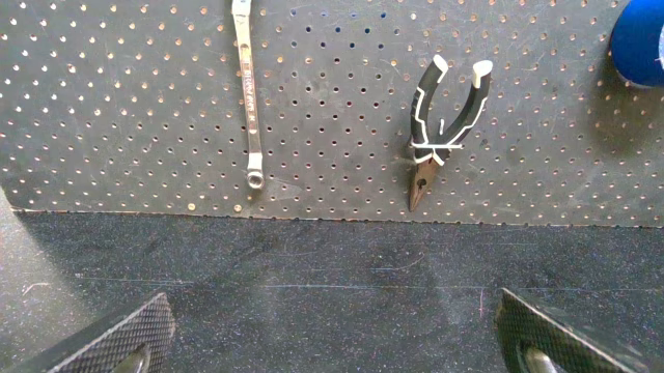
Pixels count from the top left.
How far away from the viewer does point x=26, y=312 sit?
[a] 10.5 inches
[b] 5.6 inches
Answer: [a] 10.5 inches
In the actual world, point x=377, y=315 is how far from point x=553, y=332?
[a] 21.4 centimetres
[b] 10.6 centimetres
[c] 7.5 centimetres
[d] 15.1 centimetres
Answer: [a] 21.4 centimetres
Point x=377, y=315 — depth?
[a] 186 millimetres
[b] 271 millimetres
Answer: [b] 271 millimetres
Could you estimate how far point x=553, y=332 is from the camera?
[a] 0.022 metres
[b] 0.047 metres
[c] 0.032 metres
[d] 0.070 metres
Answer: [d] 0.070 metres
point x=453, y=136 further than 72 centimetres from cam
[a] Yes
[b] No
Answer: [b] No
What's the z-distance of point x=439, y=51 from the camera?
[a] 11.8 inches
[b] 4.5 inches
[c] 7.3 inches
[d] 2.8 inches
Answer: [a] 11.8 inches
